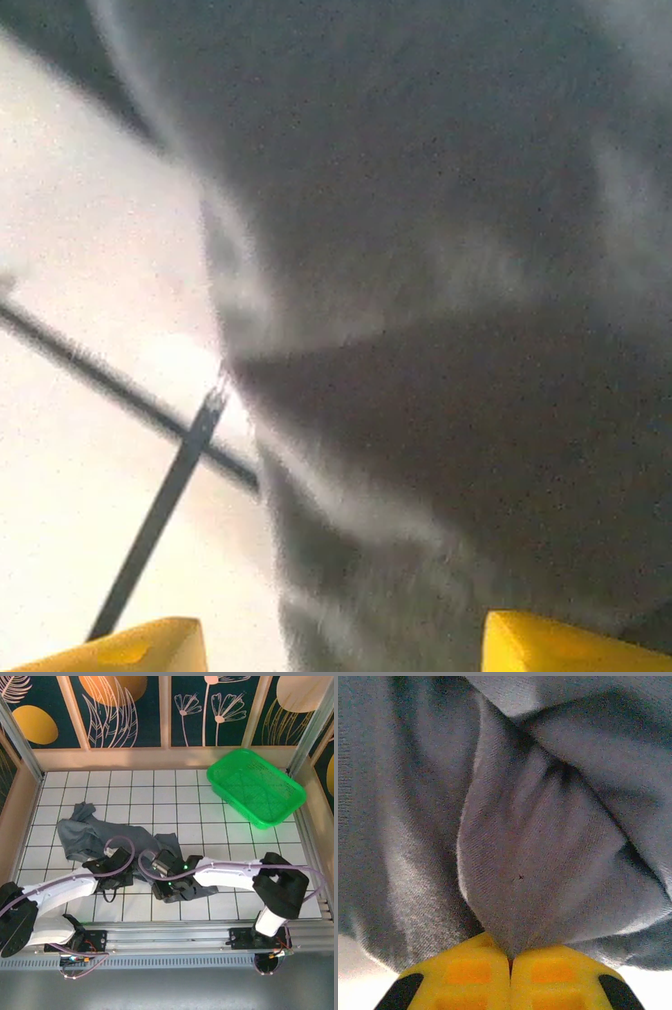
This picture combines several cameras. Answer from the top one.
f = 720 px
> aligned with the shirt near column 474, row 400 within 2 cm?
no
